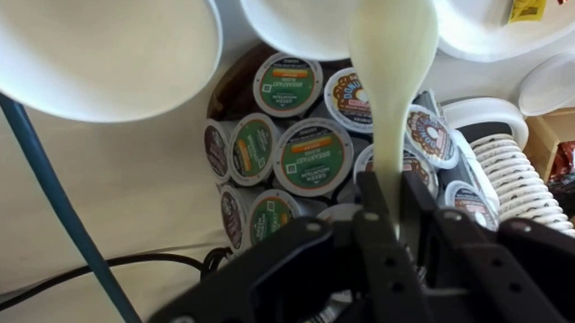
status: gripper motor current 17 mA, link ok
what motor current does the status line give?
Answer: 17 mA
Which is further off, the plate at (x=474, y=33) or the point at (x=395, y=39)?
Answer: The plate is more distant.
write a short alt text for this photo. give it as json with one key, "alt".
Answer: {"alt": "a black gripper holding a pale utensil above a bunch of coffee pods, with white dishes around them"}
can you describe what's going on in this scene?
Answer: a black gripper is holding a pale utensil over a light surface. behind it is a cluster of single-serve coffee pods, some with green lids and some with donut-style lids. there are white dishes along the top and dark cables on the left.
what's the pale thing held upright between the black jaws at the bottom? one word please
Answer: utensil
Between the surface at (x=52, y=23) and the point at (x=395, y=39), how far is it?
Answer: Close to 14.5 centimetres.
